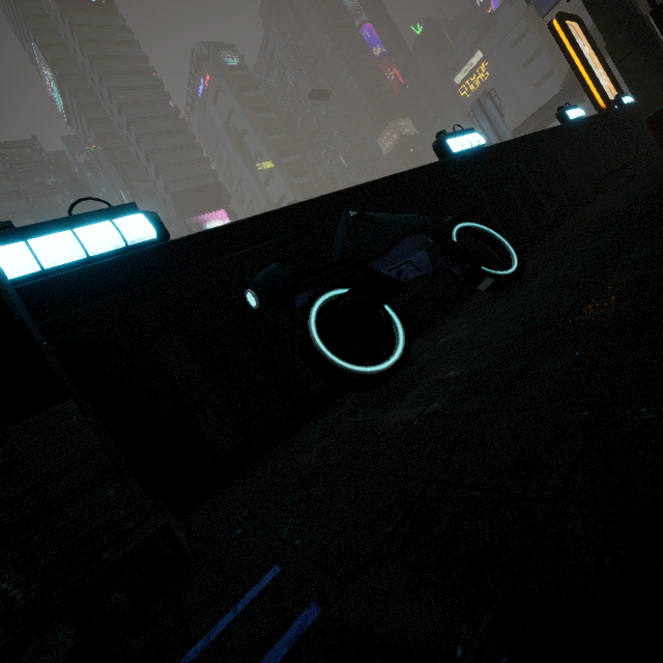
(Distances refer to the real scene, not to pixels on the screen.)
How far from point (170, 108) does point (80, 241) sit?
73.4 metres

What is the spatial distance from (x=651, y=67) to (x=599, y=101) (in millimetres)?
3543

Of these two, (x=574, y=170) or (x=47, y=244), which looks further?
(x=574, y=170)

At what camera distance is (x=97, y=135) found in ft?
190

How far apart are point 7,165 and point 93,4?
34725 millimetres

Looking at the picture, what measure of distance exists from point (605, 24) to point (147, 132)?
214 ft

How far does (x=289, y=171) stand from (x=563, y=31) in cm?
7479

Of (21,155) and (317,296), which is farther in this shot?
(21,155)

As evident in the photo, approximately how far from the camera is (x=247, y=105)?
258 feet

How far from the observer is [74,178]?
5253 cm

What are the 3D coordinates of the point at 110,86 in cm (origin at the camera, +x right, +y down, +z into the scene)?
(-3647, -4039, 5466)

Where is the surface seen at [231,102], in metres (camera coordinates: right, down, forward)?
(-24.09, -55.29, 79.88)

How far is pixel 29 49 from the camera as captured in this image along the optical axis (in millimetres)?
64250

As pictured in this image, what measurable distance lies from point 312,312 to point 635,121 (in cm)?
1523

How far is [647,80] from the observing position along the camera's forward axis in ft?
30.4

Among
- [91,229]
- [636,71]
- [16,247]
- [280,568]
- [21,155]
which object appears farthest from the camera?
[21,155]

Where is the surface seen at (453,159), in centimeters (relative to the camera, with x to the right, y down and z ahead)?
(200, -283, 544)

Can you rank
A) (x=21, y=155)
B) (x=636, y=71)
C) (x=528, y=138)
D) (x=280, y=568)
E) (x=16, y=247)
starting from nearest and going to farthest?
(x=280, y=568) < (x=16, y=247) < (x=528, y=138) < (x=636, y=71) < (x=21, y=155)

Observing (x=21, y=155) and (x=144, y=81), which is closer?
(x=21, y=155)

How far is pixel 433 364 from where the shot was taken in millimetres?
2473

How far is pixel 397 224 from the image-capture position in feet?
10.6

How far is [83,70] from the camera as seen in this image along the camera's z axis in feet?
194

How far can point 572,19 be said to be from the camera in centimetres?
1287
